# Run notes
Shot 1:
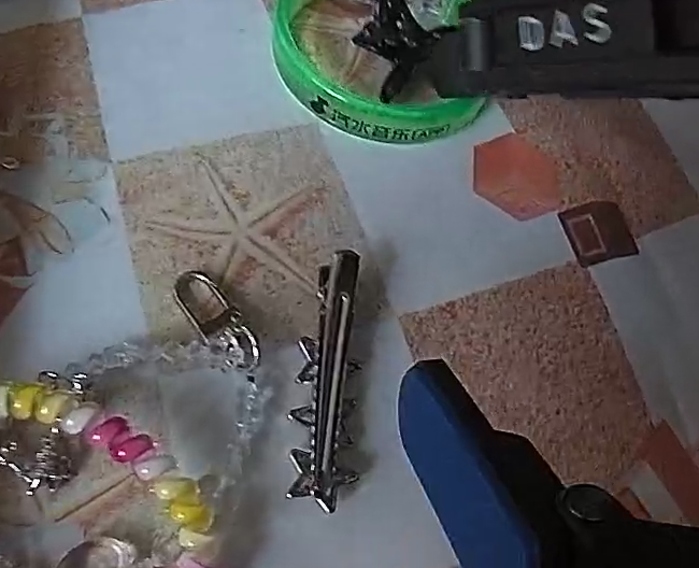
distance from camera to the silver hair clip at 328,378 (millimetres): 158
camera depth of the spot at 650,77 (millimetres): 92
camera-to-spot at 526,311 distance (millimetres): 184
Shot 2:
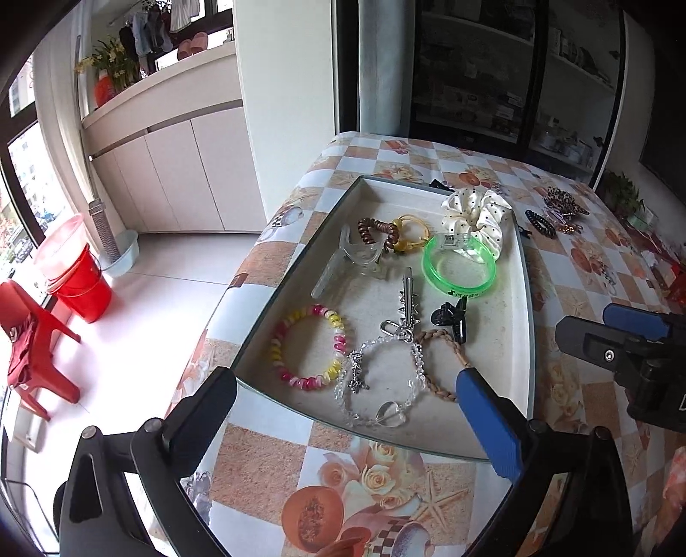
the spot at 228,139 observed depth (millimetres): 750
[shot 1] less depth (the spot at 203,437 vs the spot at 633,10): spot at 633,10
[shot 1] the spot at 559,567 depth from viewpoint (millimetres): 76
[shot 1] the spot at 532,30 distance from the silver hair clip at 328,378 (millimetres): 90
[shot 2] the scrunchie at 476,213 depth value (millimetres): 271
